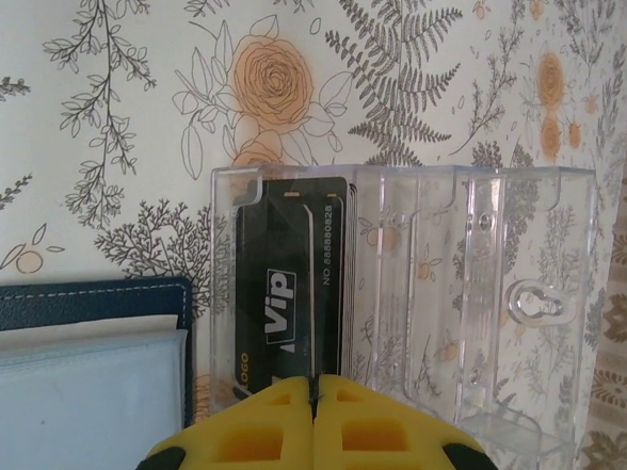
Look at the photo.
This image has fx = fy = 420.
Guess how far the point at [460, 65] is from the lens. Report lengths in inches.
Roughly 9.9 in.
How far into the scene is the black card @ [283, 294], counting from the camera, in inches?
Depth: 6.1 in.
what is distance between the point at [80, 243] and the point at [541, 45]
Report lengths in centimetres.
Roughly 32.3 cm.
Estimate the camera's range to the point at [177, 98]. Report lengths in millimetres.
About 158 mm from the camera.
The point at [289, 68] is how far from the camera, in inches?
About 7.3 in from the camera.
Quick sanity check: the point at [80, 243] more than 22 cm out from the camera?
no
